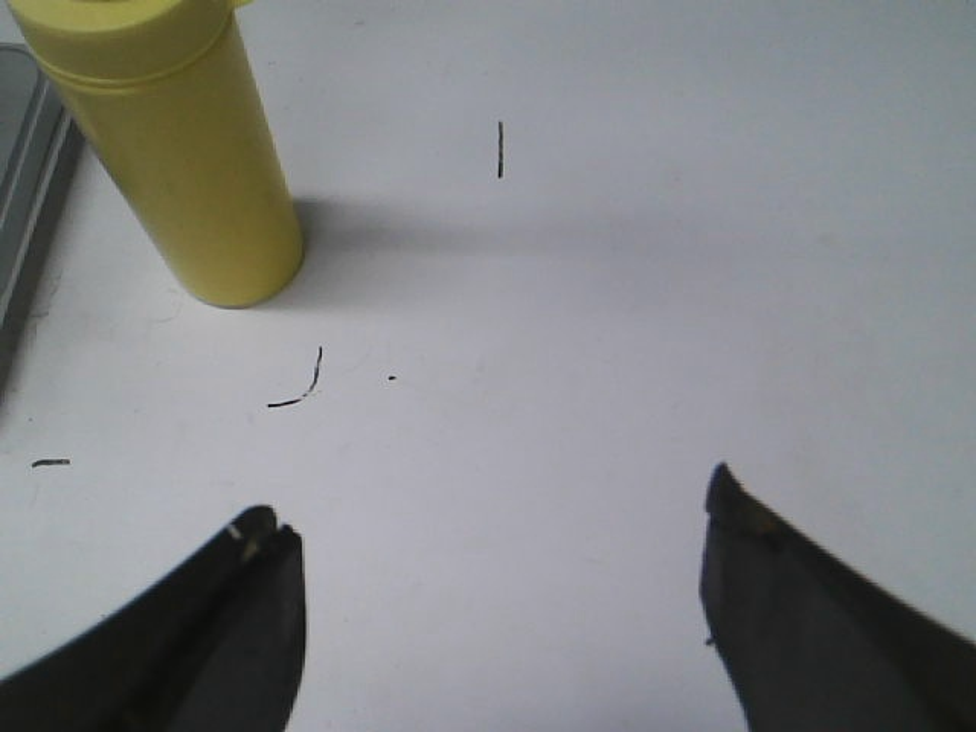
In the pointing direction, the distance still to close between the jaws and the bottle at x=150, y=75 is 150 mm.
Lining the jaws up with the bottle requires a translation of 104 mm to the left and 69 mm up.
